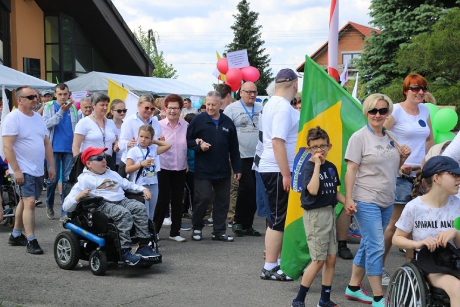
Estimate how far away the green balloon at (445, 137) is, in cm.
778.9
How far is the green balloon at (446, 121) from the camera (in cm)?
766.0
